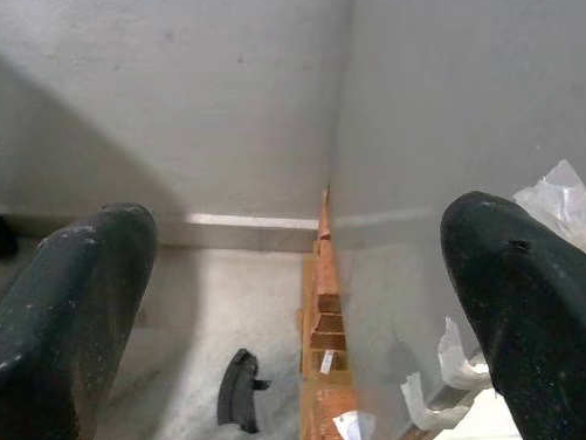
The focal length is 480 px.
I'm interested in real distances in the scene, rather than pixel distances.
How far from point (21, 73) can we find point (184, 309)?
460mm

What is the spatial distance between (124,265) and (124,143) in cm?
69.1

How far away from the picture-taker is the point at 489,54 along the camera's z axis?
0.22 metres

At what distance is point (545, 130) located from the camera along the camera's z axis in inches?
6.99

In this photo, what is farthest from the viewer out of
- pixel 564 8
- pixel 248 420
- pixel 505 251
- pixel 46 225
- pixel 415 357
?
pixel 46 225

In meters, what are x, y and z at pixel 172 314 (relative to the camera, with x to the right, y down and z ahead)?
(-0.216, 0.168, 0.838)

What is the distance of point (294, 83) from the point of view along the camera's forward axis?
0.63 meters

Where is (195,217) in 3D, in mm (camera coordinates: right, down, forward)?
(-178, -5, 852)

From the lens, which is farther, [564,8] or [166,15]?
[166,15]

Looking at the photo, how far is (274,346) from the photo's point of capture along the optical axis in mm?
814

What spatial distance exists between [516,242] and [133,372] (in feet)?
2.63

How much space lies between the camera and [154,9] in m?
0.55

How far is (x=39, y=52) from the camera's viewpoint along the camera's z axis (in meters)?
0.59

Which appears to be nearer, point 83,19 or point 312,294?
point 83,19

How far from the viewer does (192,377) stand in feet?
2.56

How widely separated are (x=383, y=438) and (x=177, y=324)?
1.636 ft

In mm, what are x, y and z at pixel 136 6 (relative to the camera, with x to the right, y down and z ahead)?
(-189, -257, 551)

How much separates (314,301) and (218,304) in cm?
19.0

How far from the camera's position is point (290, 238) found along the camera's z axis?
2.882 ft

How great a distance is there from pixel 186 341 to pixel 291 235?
0.26 metres

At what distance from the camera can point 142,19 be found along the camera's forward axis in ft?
1.85

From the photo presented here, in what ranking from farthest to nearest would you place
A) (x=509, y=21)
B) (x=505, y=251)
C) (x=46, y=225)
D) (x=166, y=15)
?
1. (x=46, y=225)
2. (x=166, y=15)
3. (x=509, y=21)
4. (x=505, y=251)

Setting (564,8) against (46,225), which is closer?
(564,8)
